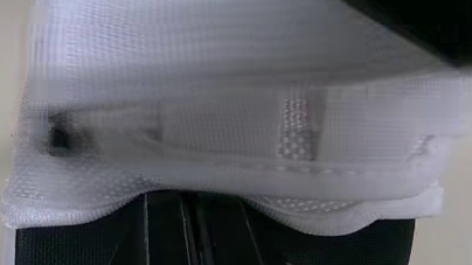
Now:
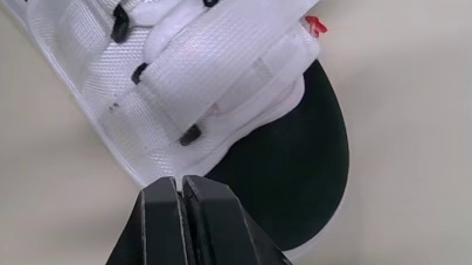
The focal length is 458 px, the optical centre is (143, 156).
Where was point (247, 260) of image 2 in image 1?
on the gripper
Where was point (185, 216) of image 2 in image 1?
on the gripper
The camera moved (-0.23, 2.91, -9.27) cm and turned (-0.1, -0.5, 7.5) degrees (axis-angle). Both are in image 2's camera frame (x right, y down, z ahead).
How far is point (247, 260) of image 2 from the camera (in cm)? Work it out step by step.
In image 1: it moves with the camera, so can't triangulate
Estimated depth ≈ 6.7 cm
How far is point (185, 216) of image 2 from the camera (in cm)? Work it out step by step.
In image 1: it moves with the camera, so can't triangulate
Estimated depth ≈ 7.7 cm
